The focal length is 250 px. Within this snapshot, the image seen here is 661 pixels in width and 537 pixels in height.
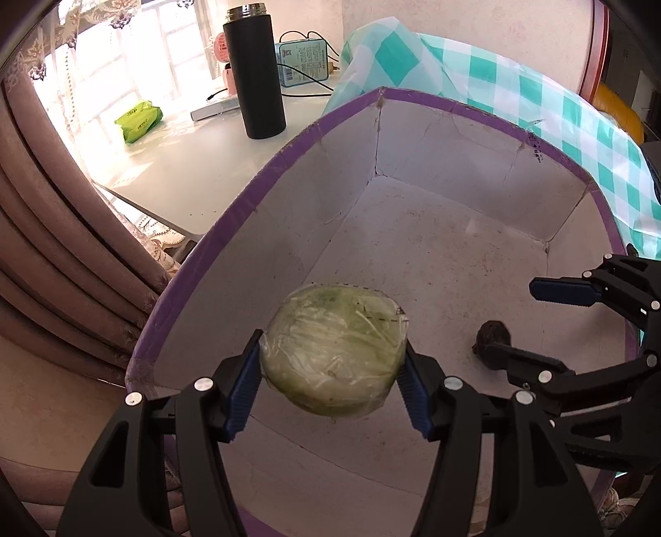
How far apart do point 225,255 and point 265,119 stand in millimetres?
297

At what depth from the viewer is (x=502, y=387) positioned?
16.6cm

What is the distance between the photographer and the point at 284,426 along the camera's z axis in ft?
0.551

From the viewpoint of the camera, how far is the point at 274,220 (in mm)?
163

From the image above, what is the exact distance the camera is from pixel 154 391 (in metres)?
0.089

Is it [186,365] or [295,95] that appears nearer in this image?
[186,365]

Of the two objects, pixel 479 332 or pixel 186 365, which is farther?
pixel 479 332

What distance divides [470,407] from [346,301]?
6.0 centimetres

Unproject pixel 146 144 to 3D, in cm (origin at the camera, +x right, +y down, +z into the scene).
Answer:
(-42.2, -29.4, 42.0)

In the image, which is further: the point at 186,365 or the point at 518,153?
the point at 518,153

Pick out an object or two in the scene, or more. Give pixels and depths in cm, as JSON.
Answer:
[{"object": "wrapped cabbage", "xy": [335, 351], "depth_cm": 9.0}]

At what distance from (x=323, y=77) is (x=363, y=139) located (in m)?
0.469

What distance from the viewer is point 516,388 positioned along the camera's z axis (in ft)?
0.532

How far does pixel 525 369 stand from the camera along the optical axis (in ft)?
0.328

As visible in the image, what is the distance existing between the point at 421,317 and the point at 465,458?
0.170 metres

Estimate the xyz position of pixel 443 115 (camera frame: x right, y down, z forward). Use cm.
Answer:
(11.5, -15.8, 20.3)

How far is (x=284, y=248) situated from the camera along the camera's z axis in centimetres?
18.9

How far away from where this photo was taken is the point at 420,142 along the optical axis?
23.9cm
